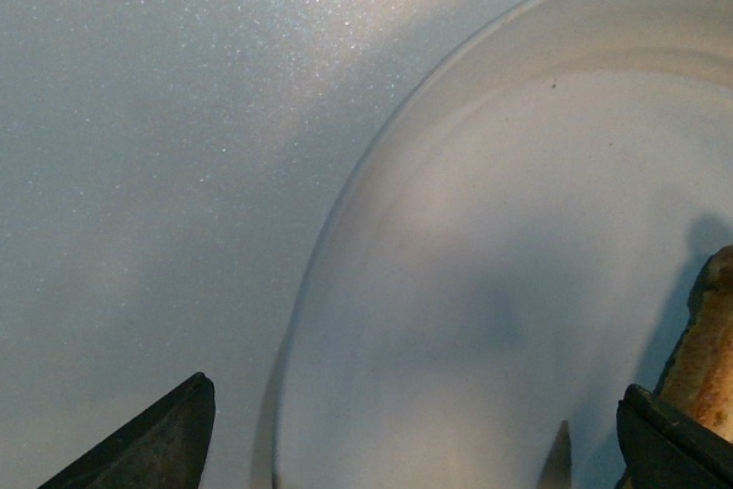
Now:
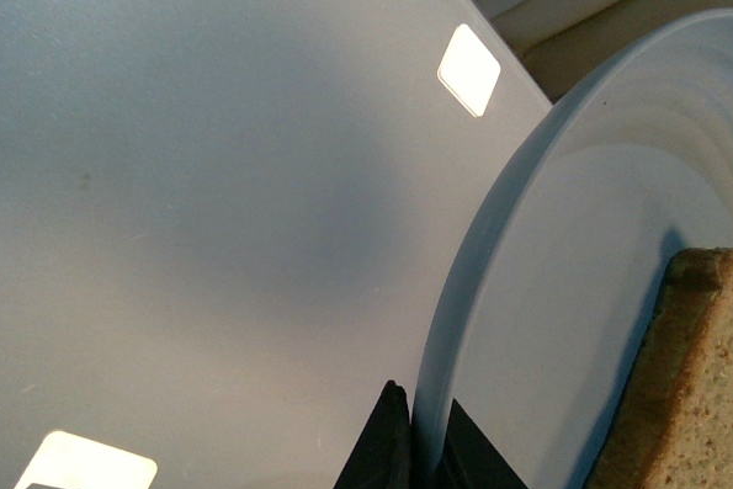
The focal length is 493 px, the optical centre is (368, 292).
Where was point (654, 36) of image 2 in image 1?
moved
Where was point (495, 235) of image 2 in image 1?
moved
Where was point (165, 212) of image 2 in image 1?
out of view
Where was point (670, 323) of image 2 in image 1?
moved
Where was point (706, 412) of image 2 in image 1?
moved
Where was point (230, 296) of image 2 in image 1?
out of view
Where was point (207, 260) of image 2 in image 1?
out of view
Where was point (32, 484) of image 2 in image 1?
out of view
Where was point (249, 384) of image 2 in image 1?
out of view
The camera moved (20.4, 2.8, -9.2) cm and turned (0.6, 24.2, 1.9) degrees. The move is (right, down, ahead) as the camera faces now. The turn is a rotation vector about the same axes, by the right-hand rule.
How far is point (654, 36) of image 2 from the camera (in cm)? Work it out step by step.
In image 1: it moved, so can't triangulate
Estimated depth ≈ 10.7 cm
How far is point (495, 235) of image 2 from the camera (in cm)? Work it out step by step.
In image 1: it moved, so can't triangulate
Estimated depth ≈ 8.3 cm
